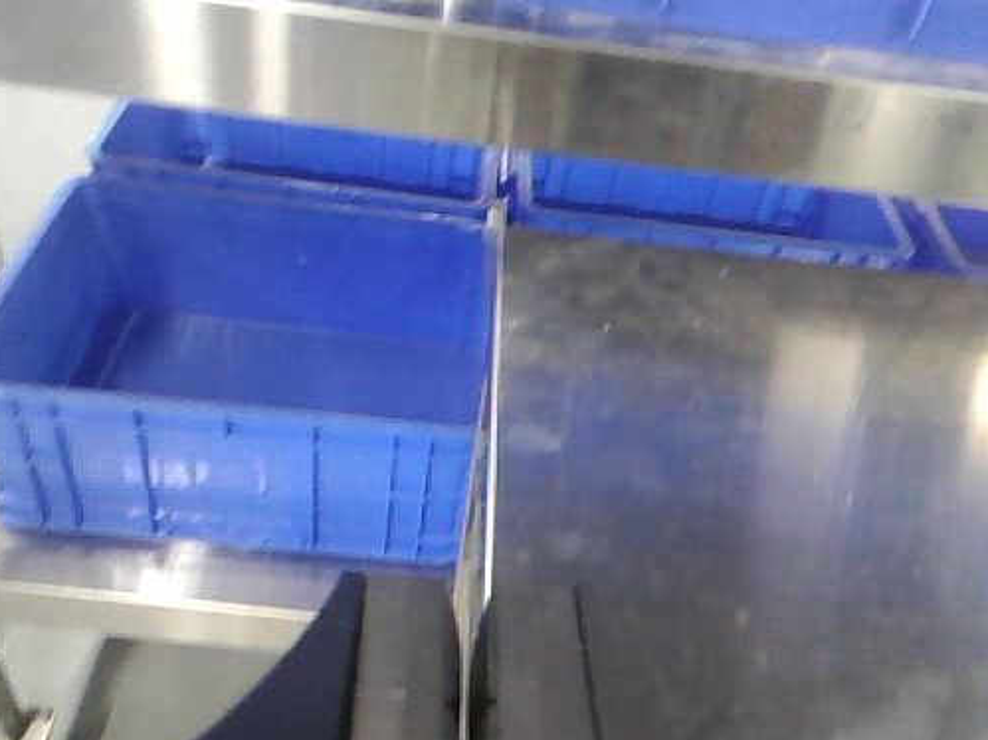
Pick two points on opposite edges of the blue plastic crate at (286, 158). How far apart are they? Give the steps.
Physical size: about 45.8 cm
Endpoints: (97, 134), (496, 186)
Size in pixels = sqrt((496 - 97)^2 + (186 - 134)^2) = 402 px
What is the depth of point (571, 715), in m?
0.10
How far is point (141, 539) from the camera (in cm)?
86.9
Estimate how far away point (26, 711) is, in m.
1.06
